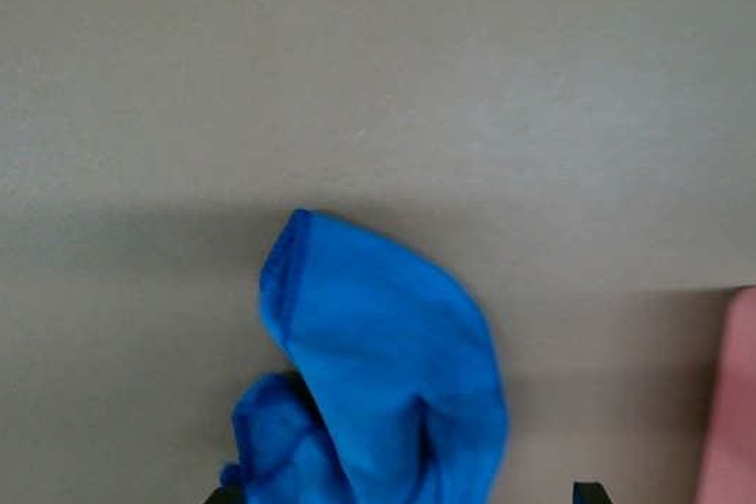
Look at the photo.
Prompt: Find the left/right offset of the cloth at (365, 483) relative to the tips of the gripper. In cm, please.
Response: Left by 2.1 cm.

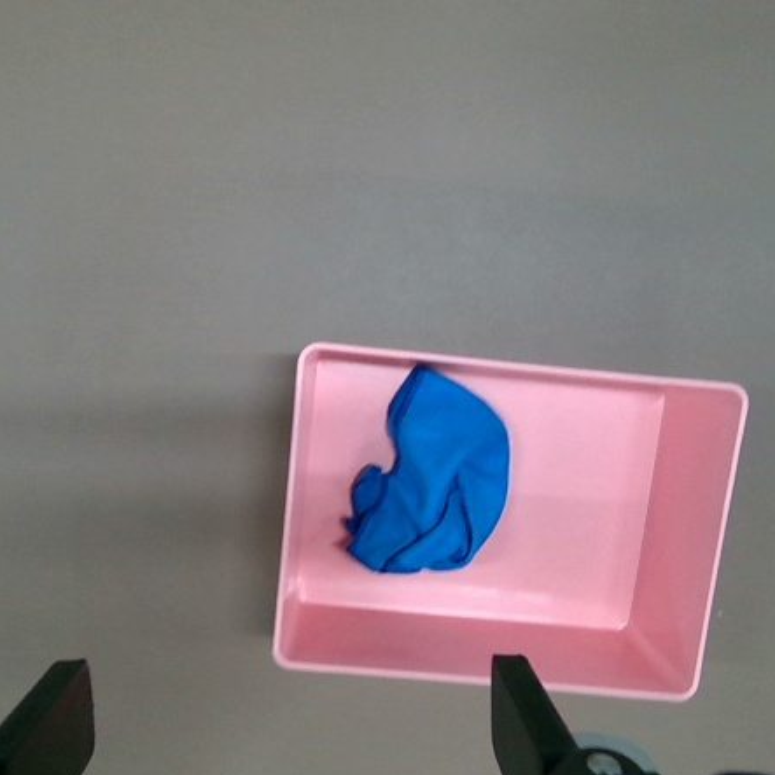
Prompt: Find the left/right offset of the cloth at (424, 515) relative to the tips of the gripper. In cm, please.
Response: Right by 8.5 cm.

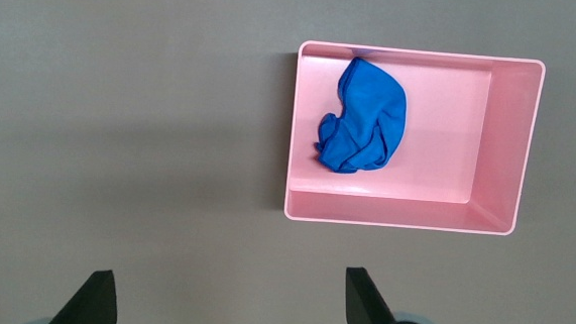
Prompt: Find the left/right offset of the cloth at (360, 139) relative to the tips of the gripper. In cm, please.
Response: Right by 16.8 cm.

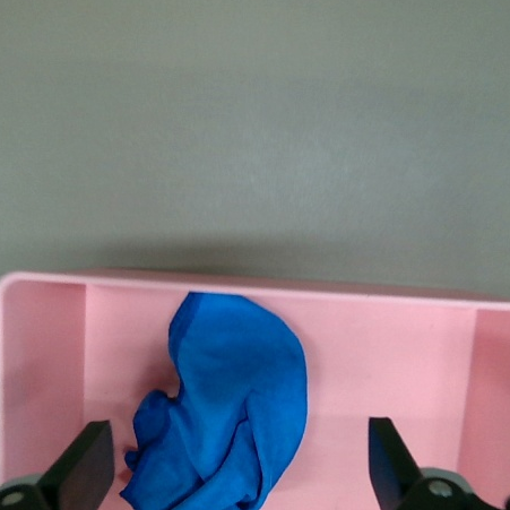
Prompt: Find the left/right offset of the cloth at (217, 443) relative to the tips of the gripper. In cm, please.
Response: Left by 2.3 cm.

